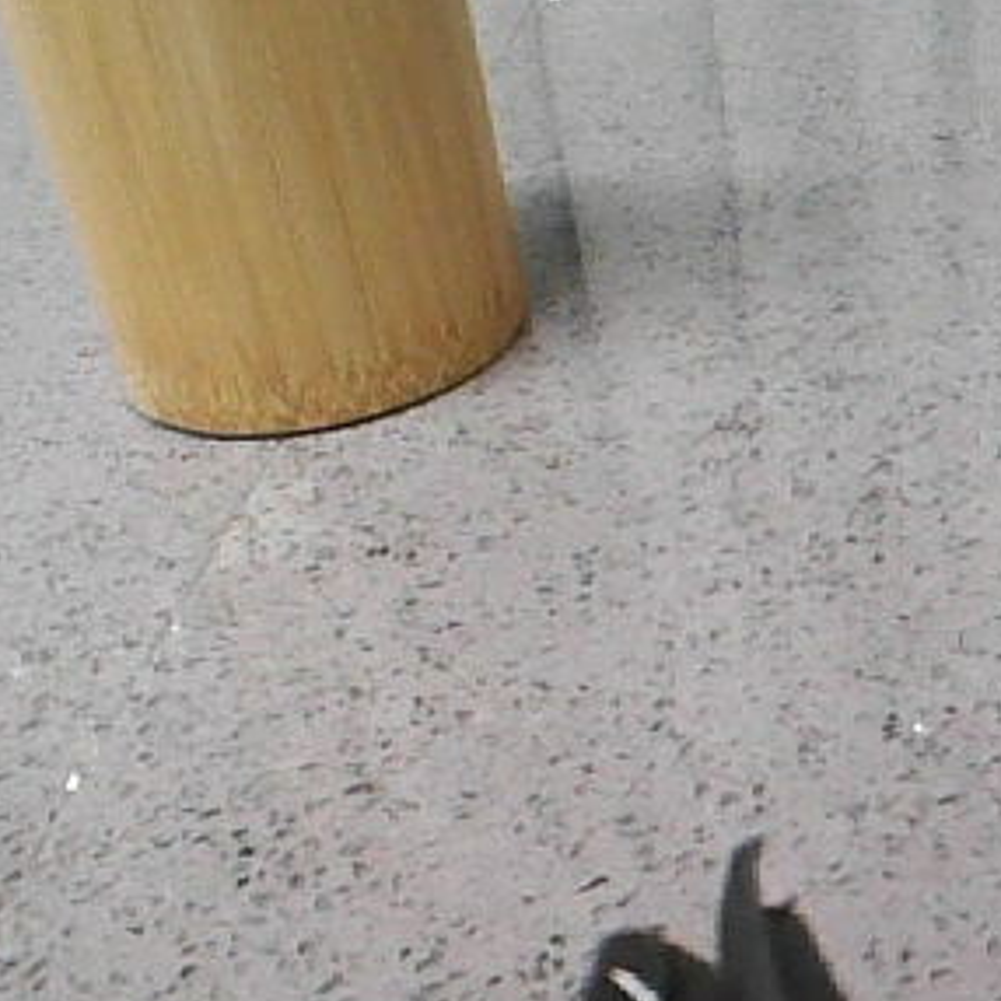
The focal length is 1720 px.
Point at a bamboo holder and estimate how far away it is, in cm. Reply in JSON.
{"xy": [236, 85], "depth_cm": 28.0}
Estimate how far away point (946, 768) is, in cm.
21.5
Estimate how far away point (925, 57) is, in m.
0.445
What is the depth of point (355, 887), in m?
0.212
